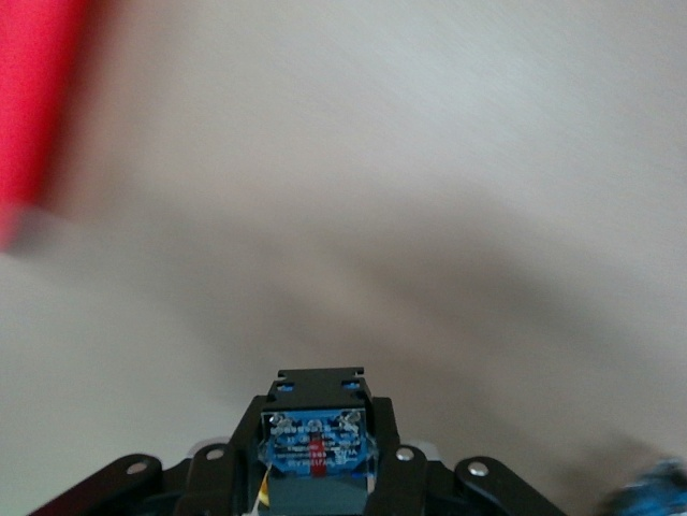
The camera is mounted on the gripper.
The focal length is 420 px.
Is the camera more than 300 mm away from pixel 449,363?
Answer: No.
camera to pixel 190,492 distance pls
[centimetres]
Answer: 9.3
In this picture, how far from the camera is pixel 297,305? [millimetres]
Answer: 217
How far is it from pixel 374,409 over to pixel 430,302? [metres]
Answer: 0.070
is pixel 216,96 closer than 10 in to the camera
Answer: Yes.
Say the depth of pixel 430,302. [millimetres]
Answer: 200
